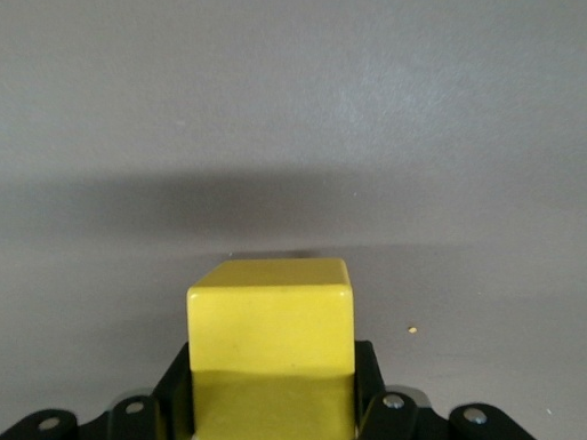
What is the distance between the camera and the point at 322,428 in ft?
0.447

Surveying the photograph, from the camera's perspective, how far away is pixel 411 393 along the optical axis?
0.652 feet

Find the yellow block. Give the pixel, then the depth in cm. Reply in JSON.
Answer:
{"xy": [271, 366], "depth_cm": 13.6}

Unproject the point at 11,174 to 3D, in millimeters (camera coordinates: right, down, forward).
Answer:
(-129, -21, 205)

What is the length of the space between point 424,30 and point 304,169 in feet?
0.265

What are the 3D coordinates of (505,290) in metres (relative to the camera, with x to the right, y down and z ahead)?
(0.100, 0.033, 0.207)

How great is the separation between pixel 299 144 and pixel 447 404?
0.146 meters

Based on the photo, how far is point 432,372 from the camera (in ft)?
0.704

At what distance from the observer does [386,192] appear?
0.201 metres

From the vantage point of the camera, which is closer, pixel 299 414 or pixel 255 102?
pixel 299 414

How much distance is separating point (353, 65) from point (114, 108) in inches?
4.27

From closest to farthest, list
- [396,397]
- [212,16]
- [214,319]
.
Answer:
[396,397] → [214,319] → [212,16]

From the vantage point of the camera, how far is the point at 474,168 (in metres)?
0.198

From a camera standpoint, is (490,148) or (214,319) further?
(490,148)

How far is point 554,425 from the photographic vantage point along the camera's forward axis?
8.57 inches

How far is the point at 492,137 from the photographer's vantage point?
0.641ft

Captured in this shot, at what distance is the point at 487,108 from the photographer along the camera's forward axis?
0.193m

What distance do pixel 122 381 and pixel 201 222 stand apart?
0.291 ft
